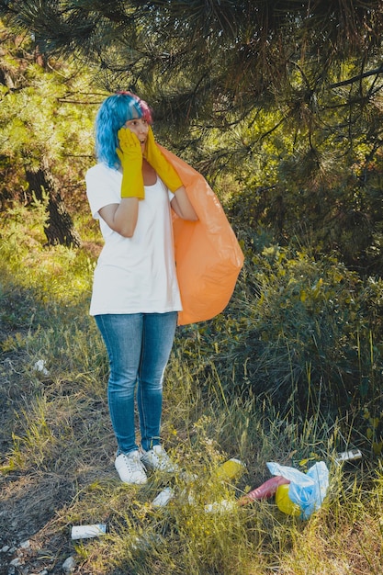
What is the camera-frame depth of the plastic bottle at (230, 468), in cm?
257.6
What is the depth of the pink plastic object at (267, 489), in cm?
243.2
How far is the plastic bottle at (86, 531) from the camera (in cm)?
238.1
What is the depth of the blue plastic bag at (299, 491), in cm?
229.7
